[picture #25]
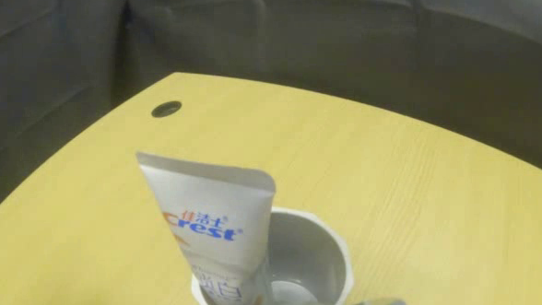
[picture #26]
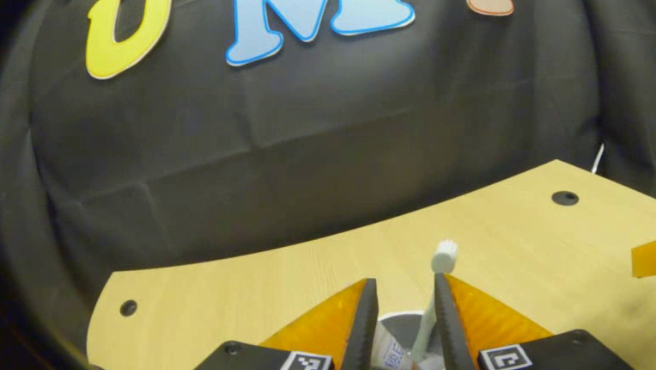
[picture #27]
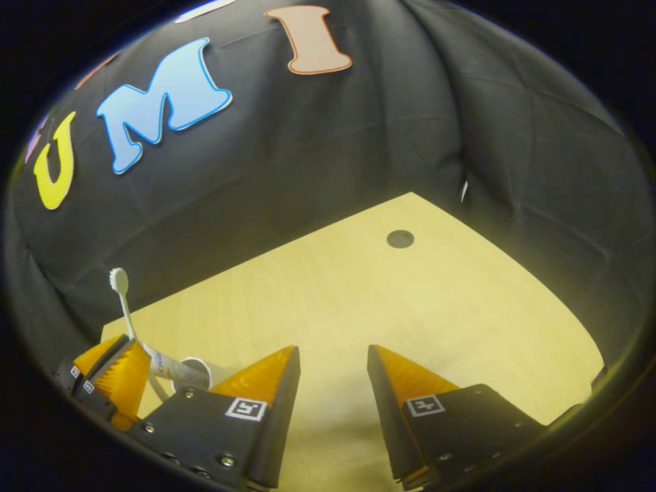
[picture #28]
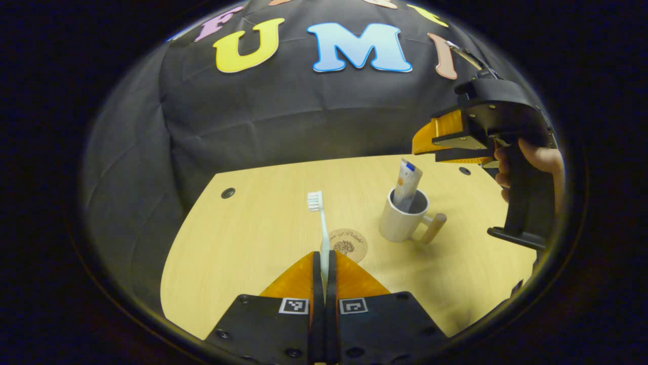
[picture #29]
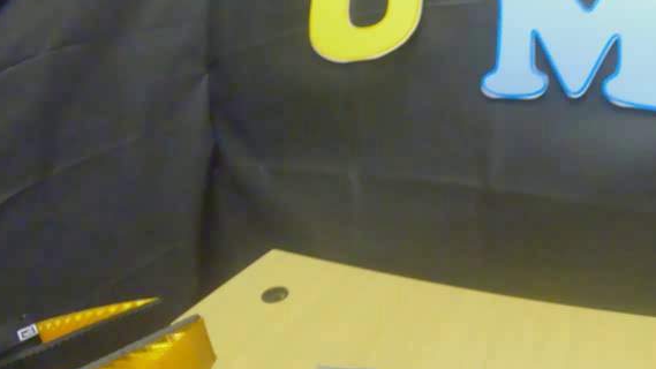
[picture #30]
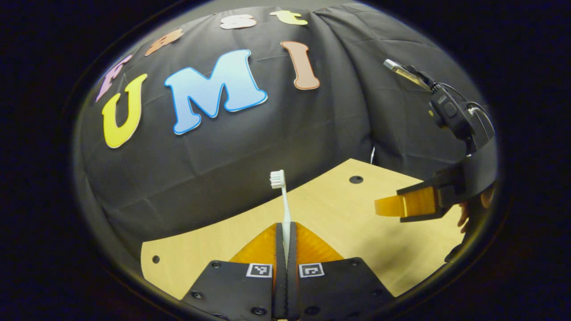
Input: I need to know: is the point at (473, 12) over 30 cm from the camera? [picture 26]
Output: Yep
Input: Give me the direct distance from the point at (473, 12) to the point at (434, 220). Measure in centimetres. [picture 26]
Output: Roughly 52.6 cm
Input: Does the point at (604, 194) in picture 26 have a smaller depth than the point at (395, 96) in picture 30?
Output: Yep
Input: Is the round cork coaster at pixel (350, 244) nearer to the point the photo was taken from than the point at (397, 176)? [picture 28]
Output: Yep
